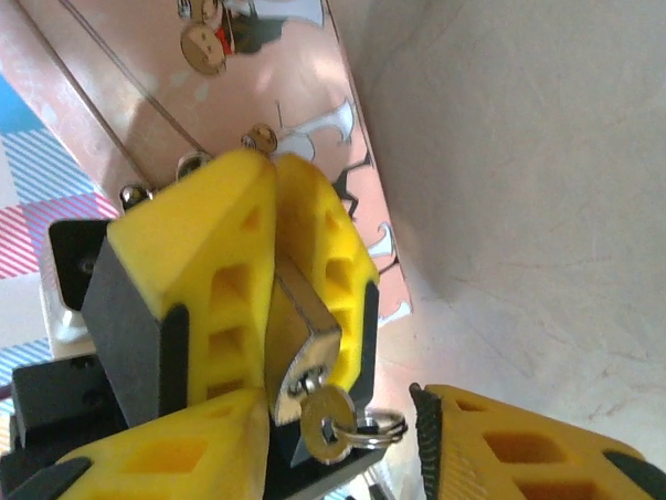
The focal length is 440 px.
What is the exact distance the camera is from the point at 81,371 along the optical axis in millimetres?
125

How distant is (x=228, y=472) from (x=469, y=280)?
13.9 cm

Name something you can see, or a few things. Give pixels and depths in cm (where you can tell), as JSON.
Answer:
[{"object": "wire ring", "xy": [377, 429]}, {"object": "small silver key", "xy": [328, 425], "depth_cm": 9.9}, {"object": "brass padlock", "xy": [299, 335], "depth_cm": 8.9}]

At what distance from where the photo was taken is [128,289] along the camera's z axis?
89mm

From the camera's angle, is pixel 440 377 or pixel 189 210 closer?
pixel 189 210

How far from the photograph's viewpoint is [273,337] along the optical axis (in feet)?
0.31

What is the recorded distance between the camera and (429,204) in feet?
0.66

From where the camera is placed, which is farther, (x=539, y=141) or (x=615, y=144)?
(x=539, y=141)

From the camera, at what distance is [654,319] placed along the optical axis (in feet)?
0.33

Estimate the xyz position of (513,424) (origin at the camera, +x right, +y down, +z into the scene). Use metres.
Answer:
(0.030, 0.029, 0.072)

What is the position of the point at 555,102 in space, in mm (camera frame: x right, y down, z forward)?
(60, -40, 116)

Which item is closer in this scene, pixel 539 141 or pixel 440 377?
pixel 539 141

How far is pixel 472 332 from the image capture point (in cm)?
18.9

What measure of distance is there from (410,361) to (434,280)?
8.2 centimetres

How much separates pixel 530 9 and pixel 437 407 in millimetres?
108

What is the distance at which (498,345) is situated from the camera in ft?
0.56

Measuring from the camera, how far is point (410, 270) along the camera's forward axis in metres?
0.24

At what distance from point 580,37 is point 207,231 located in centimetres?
9.9
